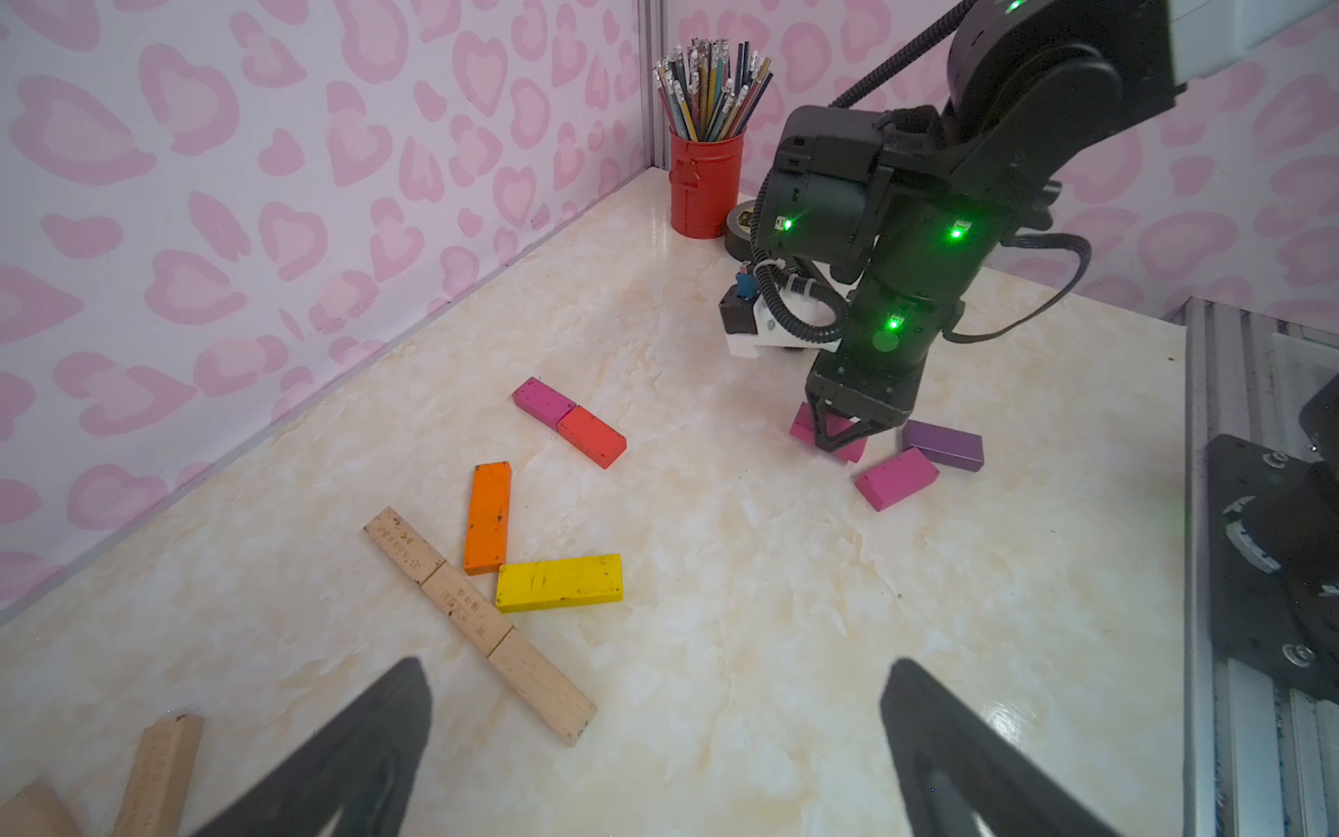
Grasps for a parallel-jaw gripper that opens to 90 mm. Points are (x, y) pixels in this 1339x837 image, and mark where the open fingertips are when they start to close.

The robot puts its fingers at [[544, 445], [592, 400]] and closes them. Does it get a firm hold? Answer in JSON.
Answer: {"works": true}

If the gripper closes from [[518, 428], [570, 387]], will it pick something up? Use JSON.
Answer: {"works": true}

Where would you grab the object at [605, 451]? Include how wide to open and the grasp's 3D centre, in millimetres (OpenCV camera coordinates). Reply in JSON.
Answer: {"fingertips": [[550, 440], [587, 405]], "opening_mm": 51, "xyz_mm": [-82, 6, 445]}

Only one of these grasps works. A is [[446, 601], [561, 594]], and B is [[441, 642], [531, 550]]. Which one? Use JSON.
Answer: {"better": "B", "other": "too_narrow"}

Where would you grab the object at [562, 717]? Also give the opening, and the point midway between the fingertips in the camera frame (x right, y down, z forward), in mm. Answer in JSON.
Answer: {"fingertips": [[457, 650], [545, 550]], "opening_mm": 85, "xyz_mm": [-112, 126, 346]}

